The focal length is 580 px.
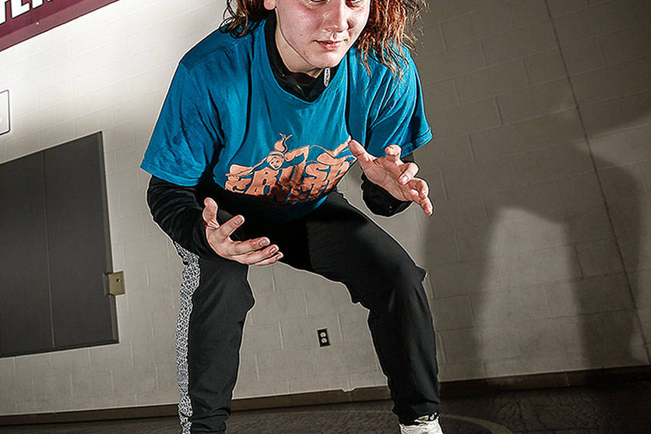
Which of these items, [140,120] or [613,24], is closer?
[613,24]

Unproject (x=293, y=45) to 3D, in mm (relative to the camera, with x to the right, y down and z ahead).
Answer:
(-67, -356, 1198)

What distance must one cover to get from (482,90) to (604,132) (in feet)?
2.13

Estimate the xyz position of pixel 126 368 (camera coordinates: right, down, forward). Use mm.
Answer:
(-1364, 1034, 3857)

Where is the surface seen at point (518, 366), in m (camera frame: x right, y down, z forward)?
(0.97, 0.76, 3.07)

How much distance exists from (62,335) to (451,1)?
3.39 metres

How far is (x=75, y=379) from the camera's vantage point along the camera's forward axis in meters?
3.98

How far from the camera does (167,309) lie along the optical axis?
12.5ft

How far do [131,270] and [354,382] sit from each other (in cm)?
172

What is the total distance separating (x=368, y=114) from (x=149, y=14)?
329 centimetres

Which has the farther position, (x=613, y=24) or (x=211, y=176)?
(x=613, y=24)

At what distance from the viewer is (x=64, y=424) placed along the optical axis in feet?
12.8

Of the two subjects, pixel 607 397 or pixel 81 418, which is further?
pixel 81 418

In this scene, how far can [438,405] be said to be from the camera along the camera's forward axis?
1276 millimetres

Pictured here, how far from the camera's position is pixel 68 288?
399 centimetres

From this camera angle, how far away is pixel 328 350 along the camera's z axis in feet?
11.3

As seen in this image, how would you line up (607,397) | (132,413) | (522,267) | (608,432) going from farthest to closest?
(132,413)
(522,267)
(607,397)
(608,432)

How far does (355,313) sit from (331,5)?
2473 mm

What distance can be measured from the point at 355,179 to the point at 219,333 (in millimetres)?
2432

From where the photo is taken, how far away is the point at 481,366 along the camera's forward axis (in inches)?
123

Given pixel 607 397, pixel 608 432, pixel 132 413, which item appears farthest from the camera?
pixel 132 413

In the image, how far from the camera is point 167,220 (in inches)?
47.1

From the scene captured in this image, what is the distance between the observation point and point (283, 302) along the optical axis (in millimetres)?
3597
